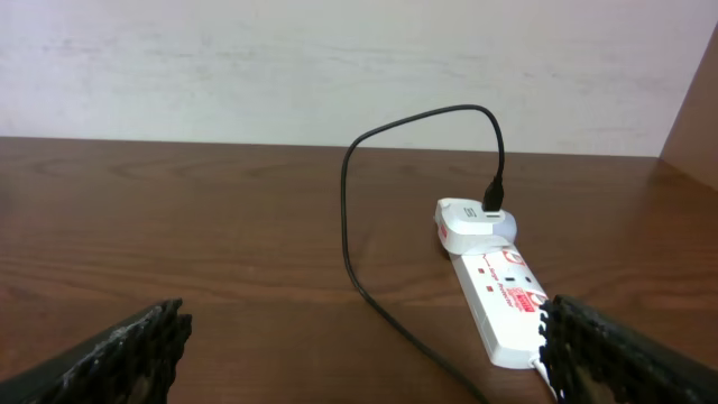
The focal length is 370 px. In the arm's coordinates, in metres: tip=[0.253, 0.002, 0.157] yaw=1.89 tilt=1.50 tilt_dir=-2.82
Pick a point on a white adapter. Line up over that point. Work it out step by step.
White adapter: at (505, 293)
Spot straight below the gripper: below the image
Gap right in the image ≈ 0.121 m
Gap up in the image ≈ 0.157 m
Image right, in the arm's axes = (cos(yaw), sin(yaw)) = (cos(1.89), sin(1.89)) = (-0.314, 0.949)
Image up, in the arm's axes = (-sin(yaw), cos(yaw)) = (-0.949, -0.314)
Move = gap right × image right + gap up × image up = 0.121 × (-0.314, 0.949) + 0.157 × (-0.949, -0.314) = (-0.187, 0.066) m
New position = tip + move = (0.253, 0.002) + (-0.187, 0.066) = (0.066, 0.068) m
Distance to move = √((-0.187)² + 0.066²) = 0.198 m
Lined up already (within 0.02 m)? 0.198 ≥ 0.02, so no
